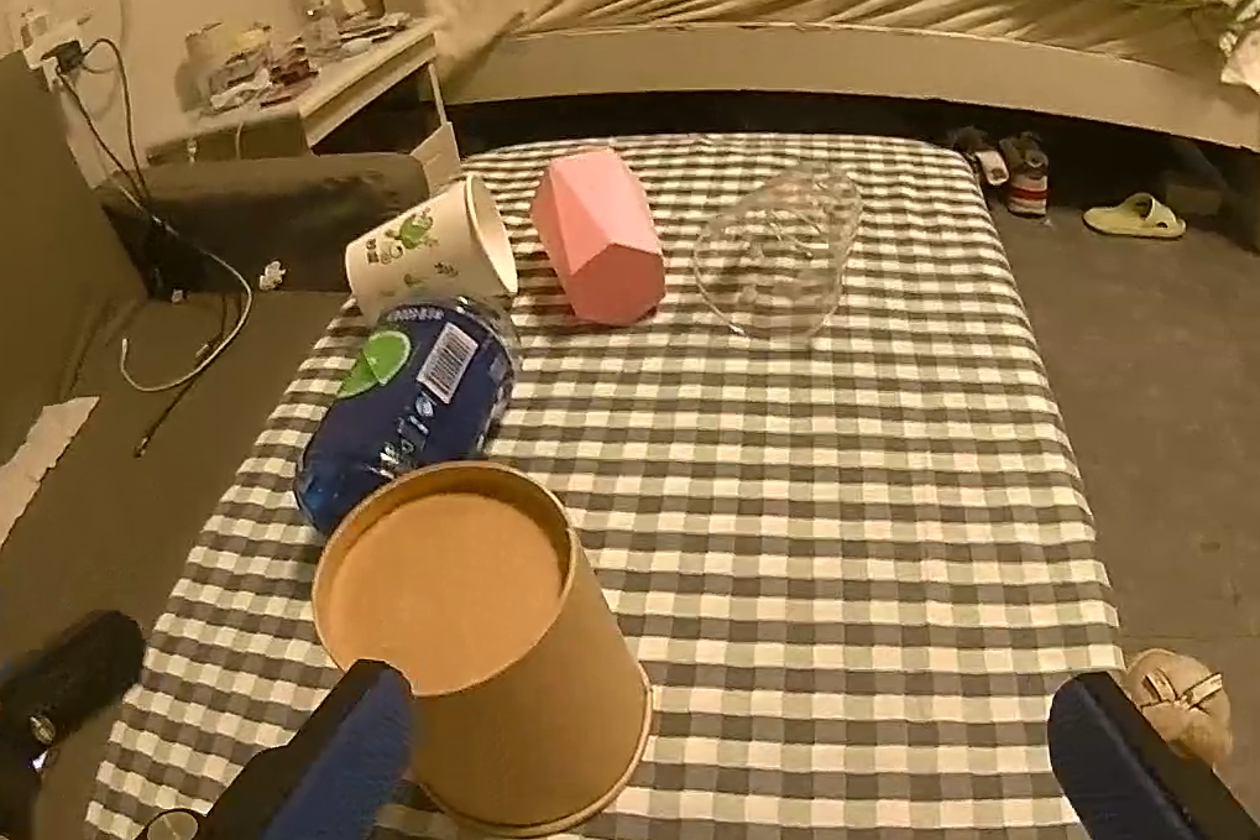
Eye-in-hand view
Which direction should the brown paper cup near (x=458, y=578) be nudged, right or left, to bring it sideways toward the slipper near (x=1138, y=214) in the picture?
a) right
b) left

a) right

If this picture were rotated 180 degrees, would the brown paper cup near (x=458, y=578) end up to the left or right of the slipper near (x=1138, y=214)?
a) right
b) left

a) right

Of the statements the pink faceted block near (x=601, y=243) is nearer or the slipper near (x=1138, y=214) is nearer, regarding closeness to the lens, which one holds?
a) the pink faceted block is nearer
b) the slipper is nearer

a) the pink faceted block is nearer

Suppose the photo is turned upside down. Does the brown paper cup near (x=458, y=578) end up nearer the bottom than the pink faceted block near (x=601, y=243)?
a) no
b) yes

a) no

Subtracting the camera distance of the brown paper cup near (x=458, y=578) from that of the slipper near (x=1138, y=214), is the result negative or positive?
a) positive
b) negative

a) positive

